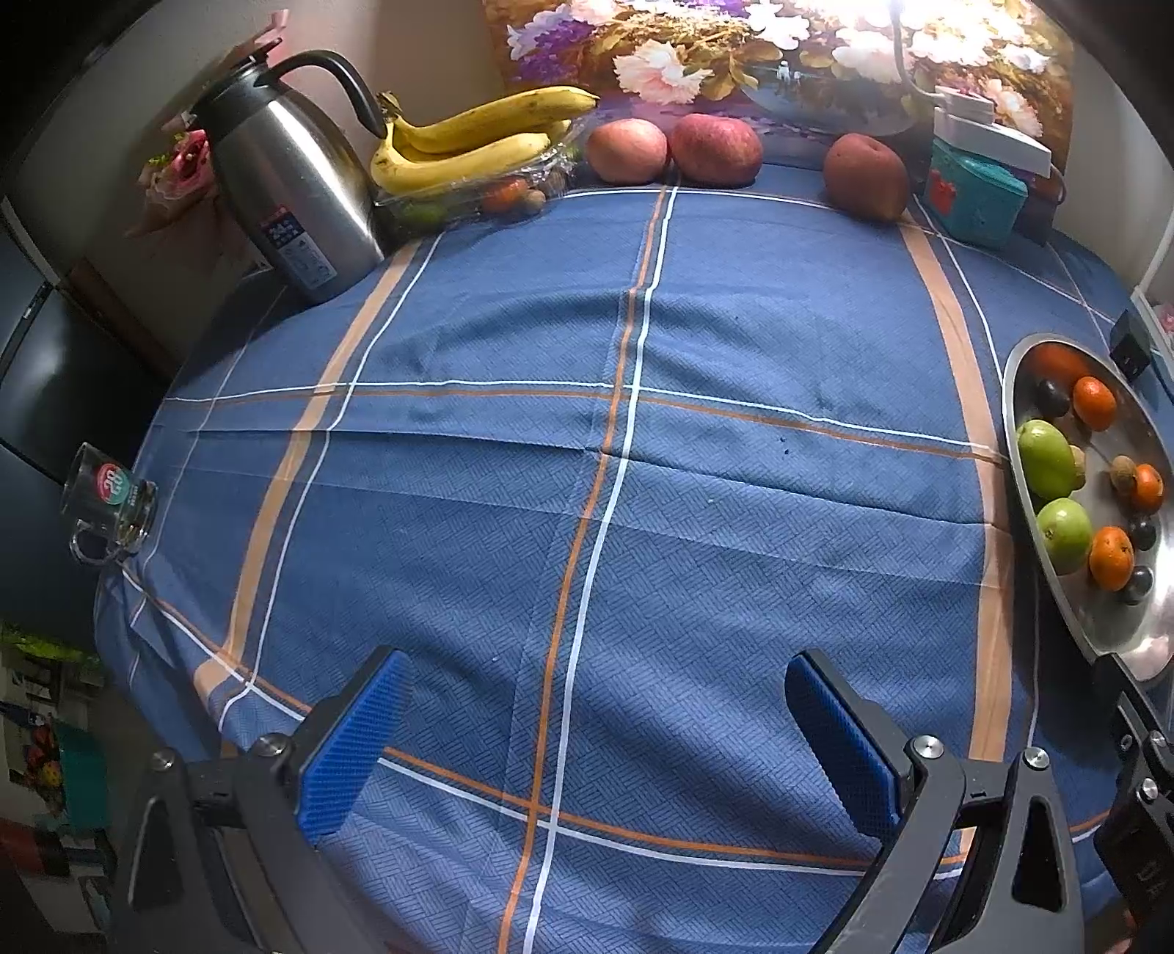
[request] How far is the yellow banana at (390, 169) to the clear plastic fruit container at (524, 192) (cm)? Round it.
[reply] 13 cm
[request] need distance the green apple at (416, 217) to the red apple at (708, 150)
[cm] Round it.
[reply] 26 cm
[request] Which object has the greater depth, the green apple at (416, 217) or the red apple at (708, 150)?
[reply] the green apple
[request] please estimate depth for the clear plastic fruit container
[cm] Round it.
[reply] 30 cm
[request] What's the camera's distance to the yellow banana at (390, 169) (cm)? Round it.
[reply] 28 cm
